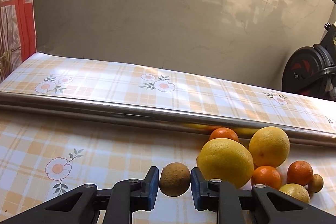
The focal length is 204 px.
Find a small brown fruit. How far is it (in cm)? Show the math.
Position in the image: (175, 178)
Edges: (171, 197), (179, 162)
Apparent size = √((179 - 171)² + (197 - 162)²) = 36 px
Actual size ≈ 2.5 cm
Depth = focal length · actual size / apparent size = 204 · 2.5 / 36 = 14.2 cm
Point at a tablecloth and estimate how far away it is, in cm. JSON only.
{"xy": [27, 151], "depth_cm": 20.0}
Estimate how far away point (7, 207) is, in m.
0.144
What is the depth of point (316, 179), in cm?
22.4
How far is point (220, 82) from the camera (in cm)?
42.9
